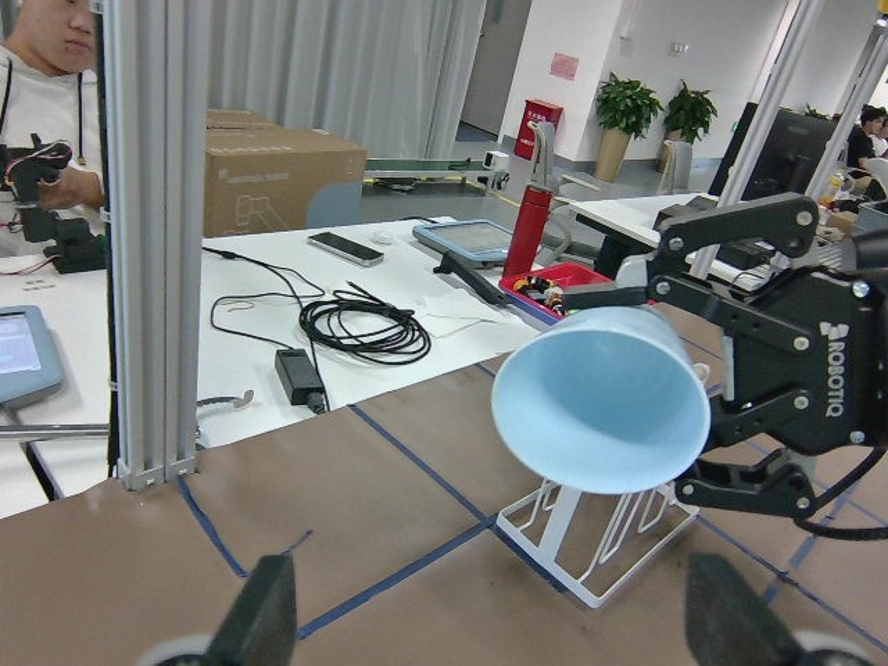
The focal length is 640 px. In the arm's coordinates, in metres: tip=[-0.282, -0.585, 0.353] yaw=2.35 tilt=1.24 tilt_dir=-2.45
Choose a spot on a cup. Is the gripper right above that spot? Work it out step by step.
Cup: pixel (604, 403)
Where the gripper would land: below the picture
Error right in the picture ≈ 0.080 m
Error up in the picture ≈ 0.166 m
Picture right, in the arm's axes = (cos(yaw), sin(yaw)) = (cos(2.35), sin(2.35)) = (-0.703, 0.711)
Picture up, in the arm's axes = (-sin(yaw), cos(yaw)) = (-0.711, -0.703)
Move = error right * picture right + error up * picture up = 0.080 * (-0.703, 0.711) + 0.166 * (-0.711, -0.703) = (-0.174, -0.060) m
Goal = tip + move = (-0.282, -0.585) + (-0.174, -0.060) = (-0.456, -0.645) m
Length of the move = sqrt((-0.174)^2 + (-0.060)^2) = 0.184 m
Lined up (within 0.02 m)? 0.184 >= 0.02, so no
